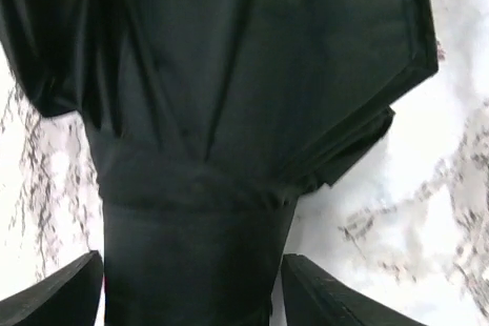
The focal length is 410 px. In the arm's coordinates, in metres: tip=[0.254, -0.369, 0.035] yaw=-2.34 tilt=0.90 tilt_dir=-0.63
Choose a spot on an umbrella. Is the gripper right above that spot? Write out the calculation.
Umbrella: at (229, 82)
Spot straight below the gripper: (195, 266)
Gap right in the picture ≈ 0.020 m
Gap up in the picture ≈ 0.050 m
Picture right, in the arm's axes = (cos(yaw), sin(yaw)) = (cos(-2.34), sin(-2.34)) = (-0.696, -0.718)
Picture up, in the arm's axes = (-sin(yaw), cos(yaw)) = (0.718, -0.696)
Move = gap right × picture right + gap up × picture up = 0.020 × (-0.696, -0.718) + 0.050 × (0.718, -0.696) = (0.022, -0.049) m
Goal = tip + move = (0.254, -0.369) + (0.022, -0.049) = (0.276, -0.418) m
Length of the move = √(0.022² + (-0.049)²) = 0.054 m
Lined up (within 0.02 m)? 0.054 ≥ 0.02, so no
